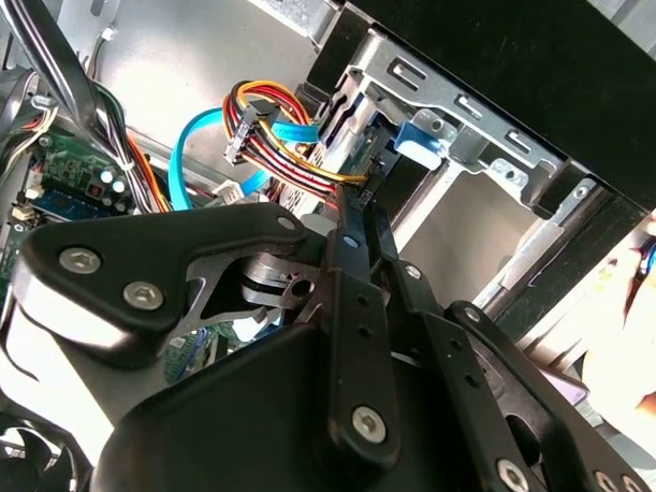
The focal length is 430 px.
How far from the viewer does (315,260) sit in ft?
0.395

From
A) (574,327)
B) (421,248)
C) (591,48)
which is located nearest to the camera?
(591,48)

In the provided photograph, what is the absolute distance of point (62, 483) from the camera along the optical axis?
0.319 meters

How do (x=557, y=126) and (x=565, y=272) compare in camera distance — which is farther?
(x=565, y=272)

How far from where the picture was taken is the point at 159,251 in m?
0.081

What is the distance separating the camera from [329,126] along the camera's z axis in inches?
8.02

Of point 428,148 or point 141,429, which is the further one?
point 428,148

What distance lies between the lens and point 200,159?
0.306 metres

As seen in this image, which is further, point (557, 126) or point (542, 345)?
point (542, 345)

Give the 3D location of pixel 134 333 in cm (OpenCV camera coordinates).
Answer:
(-3.0, 1.4, 6.6)

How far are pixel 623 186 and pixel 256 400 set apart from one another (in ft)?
0.471

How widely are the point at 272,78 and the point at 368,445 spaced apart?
0.267 m

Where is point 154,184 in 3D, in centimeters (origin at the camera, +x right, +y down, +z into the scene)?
(-9.9, -3.5, 24.0)

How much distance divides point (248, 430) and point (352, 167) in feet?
0.401

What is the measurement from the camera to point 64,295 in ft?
0.211

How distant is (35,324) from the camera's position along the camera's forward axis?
68 mm

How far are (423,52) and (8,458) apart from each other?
15.24 inches

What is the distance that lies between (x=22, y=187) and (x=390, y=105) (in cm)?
27.2

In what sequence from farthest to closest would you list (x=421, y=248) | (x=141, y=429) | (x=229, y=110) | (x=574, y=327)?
1. (x=574, y=327)
2. (x=421, y=248)
3. (x=229, y=110)
4. (x=141, y=429)

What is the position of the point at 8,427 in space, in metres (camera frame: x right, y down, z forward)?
(-0.247, 0.140, 0.323)

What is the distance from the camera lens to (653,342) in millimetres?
367

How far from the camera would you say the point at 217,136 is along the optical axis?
0.299 meters
